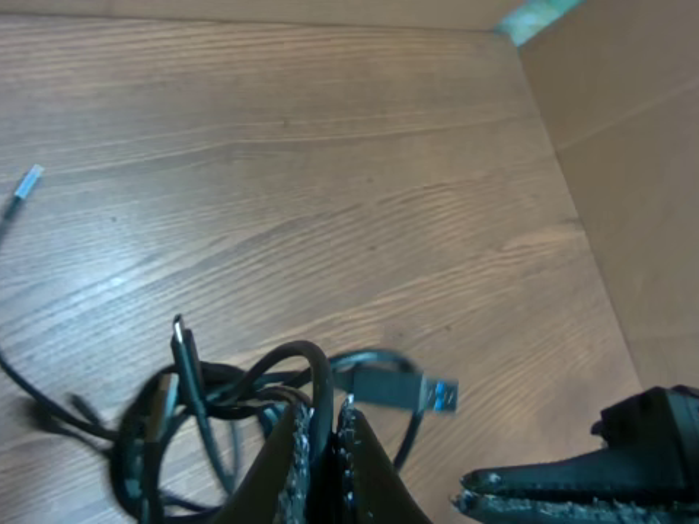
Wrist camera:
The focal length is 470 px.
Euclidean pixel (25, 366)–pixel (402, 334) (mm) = 408
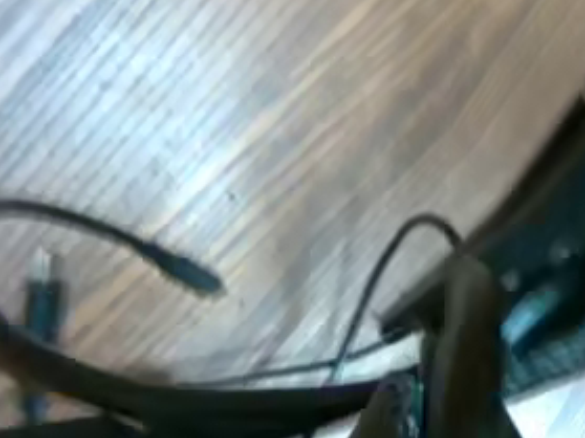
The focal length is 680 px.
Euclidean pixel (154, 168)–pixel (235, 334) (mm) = 98
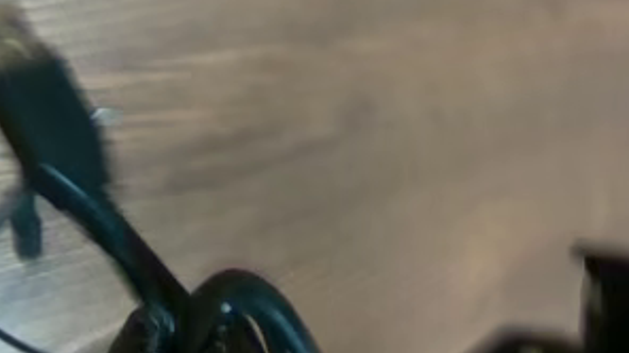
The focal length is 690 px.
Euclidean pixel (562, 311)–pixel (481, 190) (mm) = 233
